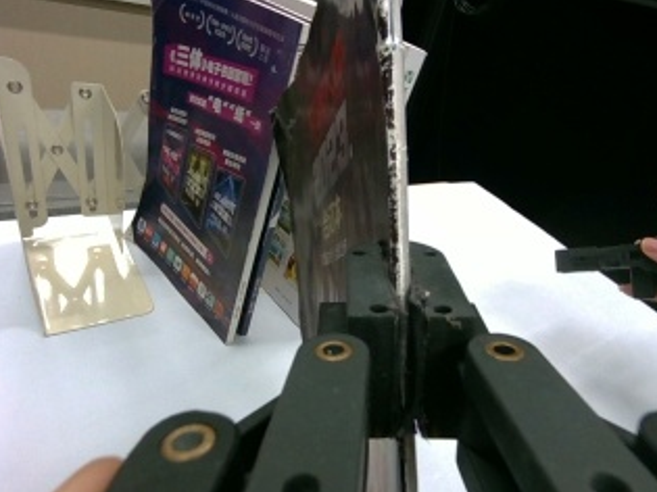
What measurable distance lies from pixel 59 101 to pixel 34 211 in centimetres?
124.0

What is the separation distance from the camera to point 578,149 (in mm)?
1235

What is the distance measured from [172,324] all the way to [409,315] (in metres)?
0.354

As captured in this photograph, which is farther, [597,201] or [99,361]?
[597,201]

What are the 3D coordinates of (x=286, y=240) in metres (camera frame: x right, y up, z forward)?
(-0.038, 0.005, 0.430)

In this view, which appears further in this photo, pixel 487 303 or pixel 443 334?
pixel 487 303

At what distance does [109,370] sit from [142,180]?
206 mm

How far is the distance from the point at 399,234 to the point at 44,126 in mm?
421

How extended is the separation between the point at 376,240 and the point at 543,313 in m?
0.500

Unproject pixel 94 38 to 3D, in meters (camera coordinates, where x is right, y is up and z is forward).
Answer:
(-0.702, 0.626, 1.396)

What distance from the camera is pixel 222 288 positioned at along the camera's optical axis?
38.5 cm

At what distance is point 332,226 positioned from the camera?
0.578 ft

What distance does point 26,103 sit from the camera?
15.23 inches

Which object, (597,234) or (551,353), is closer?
(551,353)

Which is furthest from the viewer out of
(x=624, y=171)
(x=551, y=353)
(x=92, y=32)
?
(x=92, y=32)

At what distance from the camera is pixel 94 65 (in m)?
1.442

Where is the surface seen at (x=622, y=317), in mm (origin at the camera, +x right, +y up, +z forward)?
(386, -95, 569)

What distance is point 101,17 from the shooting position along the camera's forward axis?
1.371 meters

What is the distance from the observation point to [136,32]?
1439mm

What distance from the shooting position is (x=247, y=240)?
0.348m

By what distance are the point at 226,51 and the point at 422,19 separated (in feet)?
4.592

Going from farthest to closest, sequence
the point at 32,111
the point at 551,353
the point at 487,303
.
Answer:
1. the point at 487,303
2. the point at 551,353
3. the point at 32,111

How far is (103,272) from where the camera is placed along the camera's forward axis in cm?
43.5
